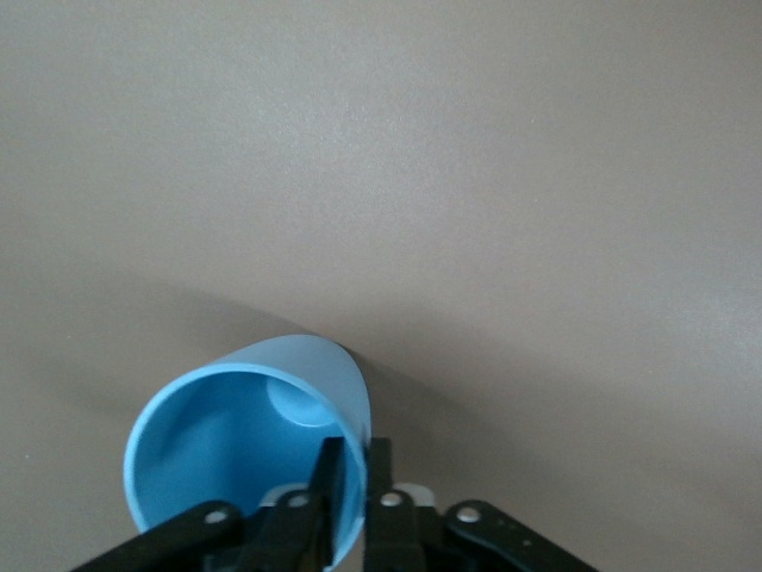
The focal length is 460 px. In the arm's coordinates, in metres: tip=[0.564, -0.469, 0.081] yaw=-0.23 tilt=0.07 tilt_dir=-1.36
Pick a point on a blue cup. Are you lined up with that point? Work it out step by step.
Blue cup: at (245, 460)
Going straight down, the gripper lands at: (359, 409)
Error right in the picture ≈ -0.051 m
Error up in the picture ≈ -0.019 m
Picture right, in the arm's axes = (cos(yaw), sin(yaw)) = (cos(-0.23), sin(-0.23)) = (0.974, -0.228)
Picture up, in the arm's axes = (-sin(yaw), cos(yaw)) = (0.228, 0.974)
Move = error right × picture right + error up × picture up = -0.051 × (0.974, -0.228) + (-0.019) × (0.228, 0.974) = (-0.054, -0.007) m
New position = tip + move = (0.564, -0.469) + (-0.054, -0.007) = (0.510, -0.476) m
Distance to move = √((-0.054)² + (-0.007)²) = 0.054 m
Lined up (within 0.02 m)? 0.054 ≥ 0.02, so no
